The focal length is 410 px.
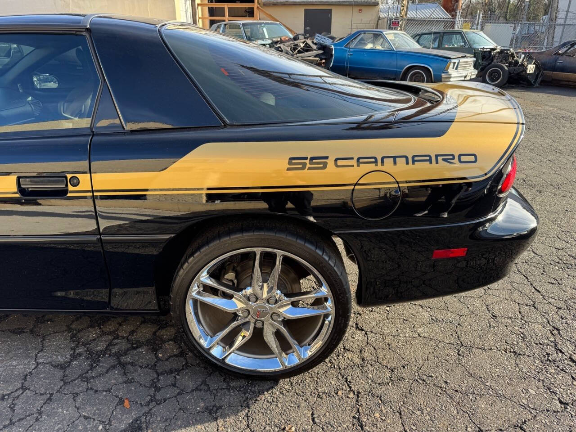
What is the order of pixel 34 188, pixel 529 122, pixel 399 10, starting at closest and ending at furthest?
pixel 34 188, pixel 529 122, pixel 399 10

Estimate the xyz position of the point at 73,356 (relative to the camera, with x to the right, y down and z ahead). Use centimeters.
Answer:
(-116, 76, 219)

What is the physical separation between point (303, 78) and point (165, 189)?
1.00 m

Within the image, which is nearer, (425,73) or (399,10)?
(425,73)

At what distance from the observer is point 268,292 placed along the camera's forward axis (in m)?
1.96

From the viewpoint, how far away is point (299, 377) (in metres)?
2.10

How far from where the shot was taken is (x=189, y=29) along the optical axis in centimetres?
228

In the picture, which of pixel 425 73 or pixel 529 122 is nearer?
pixel 529 122

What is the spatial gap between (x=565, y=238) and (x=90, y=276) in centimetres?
356

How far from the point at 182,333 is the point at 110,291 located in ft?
1.34

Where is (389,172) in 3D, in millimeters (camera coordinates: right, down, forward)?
(440, -188, 1756)

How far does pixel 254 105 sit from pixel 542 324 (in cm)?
212

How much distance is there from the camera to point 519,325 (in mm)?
2428

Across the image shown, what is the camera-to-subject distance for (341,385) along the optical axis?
2.04 meters

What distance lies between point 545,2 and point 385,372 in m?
49.4

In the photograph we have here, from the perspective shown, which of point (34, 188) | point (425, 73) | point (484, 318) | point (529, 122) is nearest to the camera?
point (34, 188)

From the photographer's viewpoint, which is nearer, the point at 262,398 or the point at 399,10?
the point at 262,398

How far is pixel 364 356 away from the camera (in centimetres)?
222

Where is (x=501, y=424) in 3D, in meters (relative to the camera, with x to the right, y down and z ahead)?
(0.96, 0.94, 1.83)

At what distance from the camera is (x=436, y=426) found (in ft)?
5.99

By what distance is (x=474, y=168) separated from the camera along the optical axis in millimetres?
1779

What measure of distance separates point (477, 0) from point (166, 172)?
5456cm

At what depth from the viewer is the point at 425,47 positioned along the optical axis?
45.2ft
